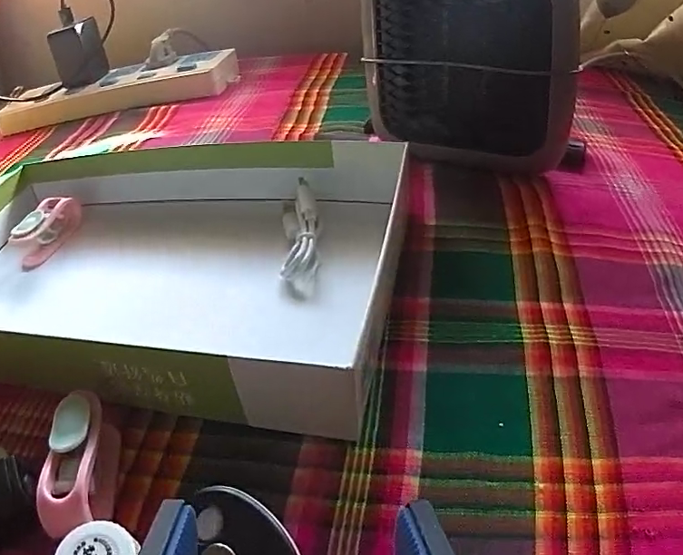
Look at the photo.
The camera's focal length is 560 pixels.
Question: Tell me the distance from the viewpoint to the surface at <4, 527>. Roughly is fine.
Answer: 0.14 meters

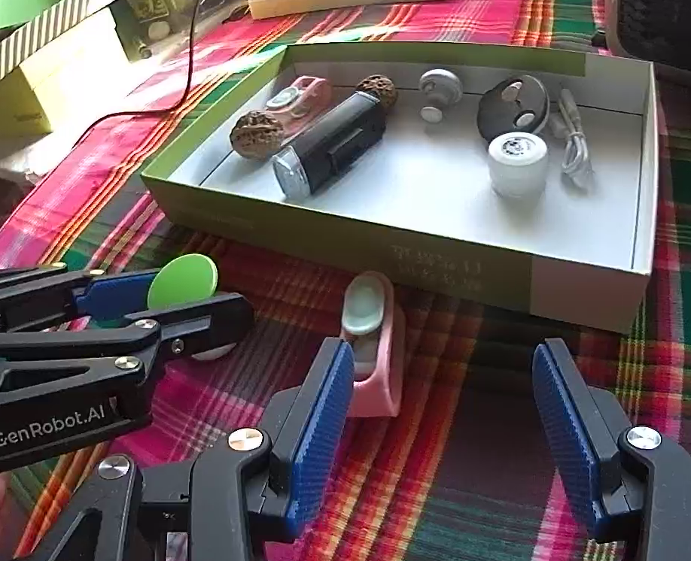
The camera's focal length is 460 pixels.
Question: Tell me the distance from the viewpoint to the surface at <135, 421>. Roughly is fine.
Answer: 0.11 meters

